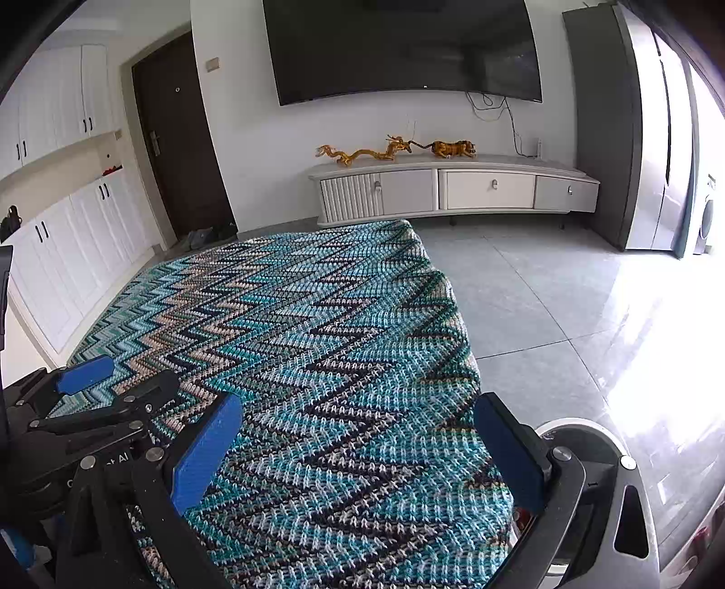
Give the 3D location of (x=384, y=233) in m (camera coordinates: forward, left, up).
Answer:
(0.378, -0.038, 0.115)

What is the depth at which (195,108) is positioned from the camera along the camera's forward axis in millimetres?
1494

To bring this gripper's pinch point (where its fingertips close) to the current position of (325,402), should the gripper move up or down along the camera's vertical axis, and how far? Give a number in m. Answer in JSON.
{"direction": "down", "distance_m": 0.025}

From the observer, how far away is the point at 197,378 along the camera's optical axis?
0.22m

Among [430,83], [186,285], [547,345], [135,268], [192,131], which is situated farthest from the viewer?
[135,268]

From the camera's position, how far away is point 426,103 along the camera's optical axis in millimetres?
1194

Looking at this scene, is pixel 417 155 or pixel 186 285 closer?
pixel 186 285

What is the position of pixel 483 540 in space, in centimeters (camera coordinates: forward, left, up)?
(10.0, -6.6, -11.9)

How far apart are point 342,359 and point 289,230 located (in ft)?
5.00

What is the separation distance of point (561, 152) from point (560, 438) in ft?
6.53

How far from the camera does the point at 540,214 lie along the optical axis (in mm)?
1552

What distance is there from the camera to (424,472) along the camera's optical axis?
140 millimetres

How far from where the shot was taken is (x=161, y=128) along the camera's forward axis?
155.0 centimetres

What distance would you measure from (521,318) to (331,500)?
95.7 cm

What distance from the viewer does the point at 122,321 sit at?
330 mm

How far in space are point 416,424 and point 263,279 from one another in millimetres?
261

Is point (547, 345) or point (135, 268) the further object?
point (135, 268)

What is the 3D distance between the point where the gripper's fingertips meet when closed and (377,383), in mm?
69

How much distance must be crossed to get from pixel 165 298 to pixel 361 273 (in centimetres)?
30.1

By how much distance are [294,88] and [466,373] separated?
62.04 inches

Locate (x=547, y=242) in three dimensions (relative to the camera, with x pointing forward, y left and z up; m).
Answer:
(1.273, -1.073, 0.415)

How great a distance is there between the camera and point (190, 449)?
66mm

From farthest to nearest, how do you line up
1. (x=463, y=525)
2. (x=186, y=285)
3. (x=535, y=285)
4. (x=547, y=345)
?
(x=535, y=285), (x=547, y=345), (x=186, y=285), (x=463, y=525)

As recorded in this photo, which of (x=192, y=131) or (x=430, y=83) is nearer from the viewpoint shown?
(x=430, y=83)

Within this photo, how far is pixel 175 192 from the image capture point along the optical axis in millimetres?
1959

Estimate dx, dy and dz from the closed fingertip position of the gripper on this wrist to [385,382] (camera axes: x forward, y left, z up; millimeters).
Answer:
(66, -19, -11)

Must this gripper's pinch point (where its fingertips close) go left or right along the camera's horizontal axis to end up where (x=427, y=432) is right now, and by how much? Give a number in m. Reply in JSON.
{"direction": "right", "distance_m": 0.042}
